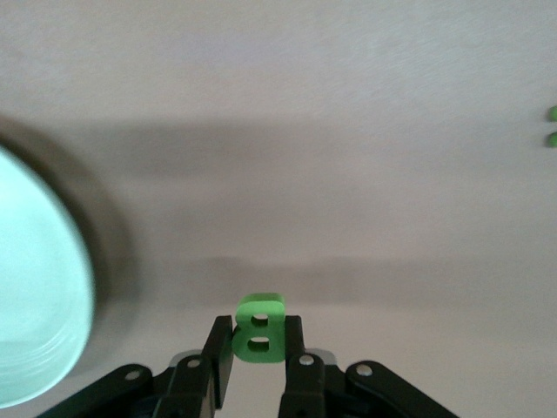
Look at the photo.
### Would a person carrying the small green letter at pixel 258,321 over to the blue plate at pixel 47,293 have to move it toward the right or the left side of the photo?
left

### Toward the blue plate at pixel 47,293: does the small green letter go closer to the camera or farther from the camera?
farther

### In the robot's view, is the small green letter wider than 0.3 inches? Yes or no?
yes

